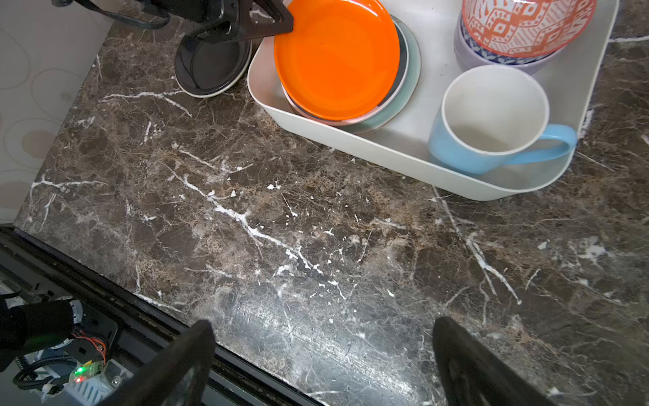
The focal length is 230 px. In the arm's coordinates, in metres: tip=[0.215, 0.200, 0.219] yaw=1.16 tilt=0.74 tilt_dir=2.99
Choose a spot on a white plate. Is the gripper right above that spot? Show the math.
White plate: at (569, 75)
Spot straight below the gripper: (359, 282)
Gap right in the picture ≈ 0.240 m
Gap up in the picture ≈ 0.208 m
Picture right, in the arm's axes = (cos(yaw), sin(yaw)) = (cos(1.16), sin(1.16)) = (0.399, 0.917)
Picture up, in the arm's axes = (-sin(yaw), cos(yaw)) = (-0.917, 0.399)
Move = gap right × picture right + gap up × picture up = 0.240 × (0.399, 0.917) + 0.208 × (-0.917, 0.399) = (-0.095, 0.303) m
Target = tip + move = (0.215, 0.200) + (-0.095, 0.303) = (0.120, 0.503) m
Length of the move = √((-0.095)² + 0.303²) = 0.318 m
Lined up (within 0.02 m)? 0.318 ≥ 0.02, so no
